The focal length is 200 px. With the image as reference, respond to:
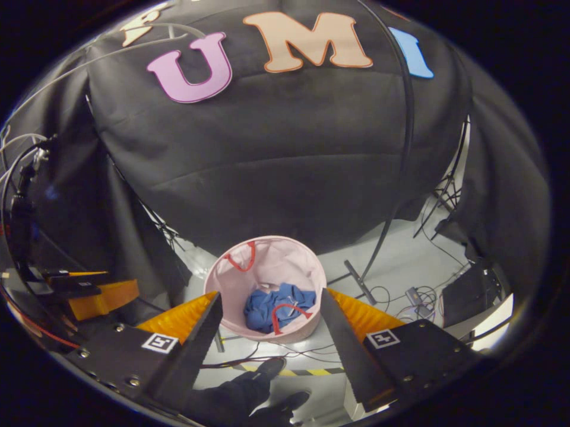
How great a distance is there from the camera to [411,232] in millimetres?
1068

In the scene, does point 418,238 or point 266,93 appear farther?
point 418,238

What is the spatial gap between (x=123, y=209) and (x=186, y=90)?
0.617 m

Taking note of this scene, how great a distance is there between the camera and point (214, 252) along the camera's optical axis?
38.38 inches

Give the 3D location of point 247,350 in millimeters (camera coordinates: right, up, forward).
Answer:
(-156, -729, 658)

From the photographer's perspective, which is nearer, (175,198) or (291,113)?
(291,113)

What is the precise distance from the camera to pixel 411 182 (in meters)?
0.703

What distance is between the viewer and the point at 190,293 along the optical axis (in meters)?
0.956

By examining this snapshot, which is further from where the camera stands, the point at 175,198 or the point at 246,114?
the point at 175,198

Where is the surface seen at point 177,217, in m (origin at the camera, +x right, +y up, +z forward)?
(-0.493, -0.018, 0.772)

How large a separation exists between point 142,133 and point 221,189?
41.9cm

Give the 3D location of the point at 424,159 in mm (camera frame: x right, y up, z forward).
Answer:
(593, 260, 606)

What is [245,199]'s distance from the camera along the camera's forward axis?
747mm

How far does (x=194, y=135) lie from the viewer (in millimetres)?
551

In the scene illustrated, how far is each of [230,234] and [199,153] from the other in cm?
45.9

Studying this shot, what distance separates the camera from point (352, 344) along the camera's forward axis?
73 mm

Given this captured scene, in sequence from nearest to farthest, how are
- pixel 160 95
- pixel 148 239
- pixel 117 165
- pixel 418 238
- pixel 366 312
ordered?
pixel 366 312, pixel 160 95, pixel 117 165, pixel 148 239, pixel 418 238

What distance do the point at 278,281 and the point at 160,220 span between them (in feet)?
2.271

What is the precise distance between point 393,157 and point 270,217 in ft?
1.939

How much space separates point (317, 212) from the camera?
830 millimetres

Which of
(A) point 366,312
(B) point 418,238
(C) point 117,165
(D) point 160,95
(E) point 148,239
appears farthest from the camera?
(B) point 418,238

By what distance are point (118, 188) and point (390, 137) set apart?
1.120 m

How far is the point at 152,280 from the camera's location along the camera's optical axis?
753mm
